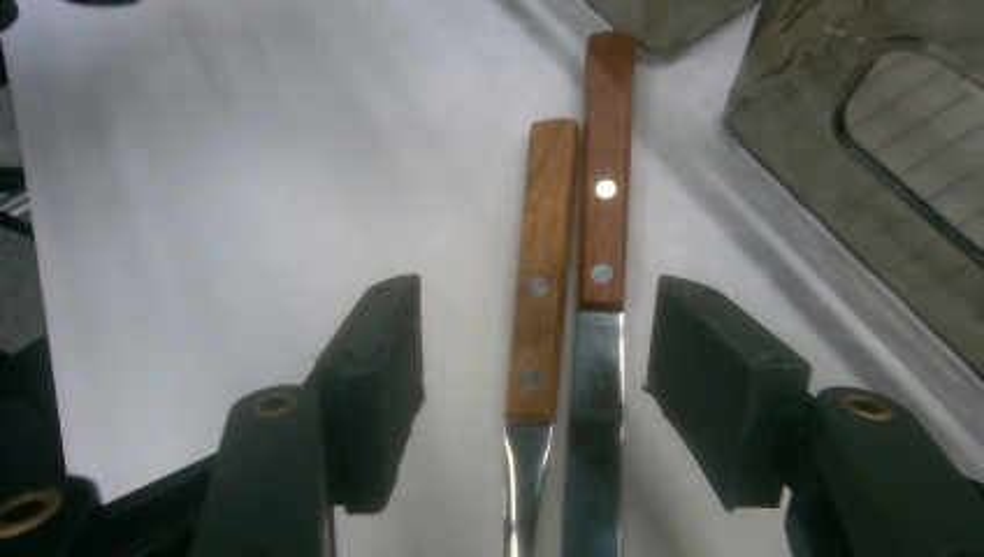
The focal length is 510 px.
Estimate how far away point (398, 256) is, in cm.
17.0
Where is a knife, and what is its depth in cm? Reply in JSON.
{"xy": [551, 158], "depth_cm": 16.1}
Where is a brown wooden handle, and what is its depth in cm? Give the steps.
Location: (609, 70)
Endpoints: (586, 170), (627, 172)
Size in the image = √((627 − 586)² + (172 − 170)²) = 41 px
True size ≈ 1.3 cm
Distance from the camera = focal length × true size / size in the image = 510 × 1.3 / 41 = 16.2 cm
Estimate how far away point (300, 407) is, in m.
0.066
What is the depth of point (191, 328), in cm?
17.2
